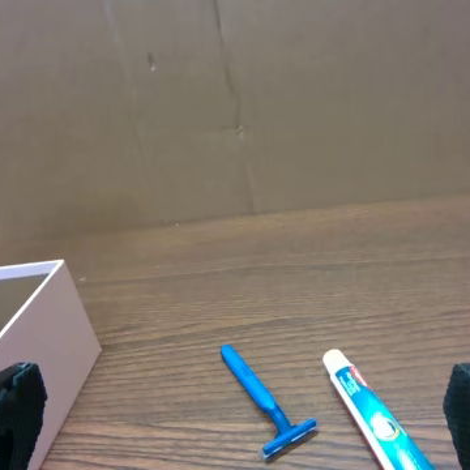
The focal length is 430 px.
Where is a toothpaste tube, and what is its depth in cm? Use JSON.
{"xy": [394, 449], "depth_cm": 25.0}
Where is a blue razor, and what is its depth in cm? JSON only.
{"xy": [290, 432], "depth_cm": 28.3}
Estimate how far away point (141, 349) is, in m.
0.405
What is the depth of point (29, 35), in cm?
56.5
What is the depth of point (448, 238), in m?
0.489
